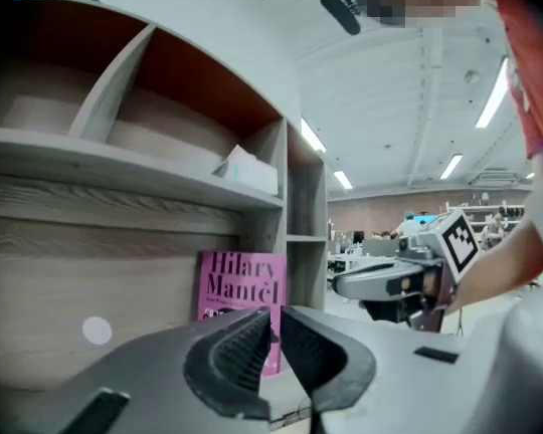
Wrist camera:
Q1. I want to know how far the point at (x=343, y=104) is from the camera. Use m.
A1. 1.79 m

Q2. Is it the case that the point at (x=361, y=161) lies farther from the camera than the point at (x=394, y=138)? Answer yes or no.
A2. Yes

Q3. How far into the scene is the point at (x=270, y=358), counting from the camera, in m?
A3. 0.19 m

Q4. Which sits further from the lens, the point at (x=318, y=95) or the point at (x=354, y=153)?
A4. The point at (x=354, y=153)

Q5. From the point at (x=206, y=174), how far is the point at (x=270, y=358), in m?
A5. 0.29 m

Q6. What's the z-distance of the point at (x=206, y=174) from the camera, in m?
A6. 0.17 m

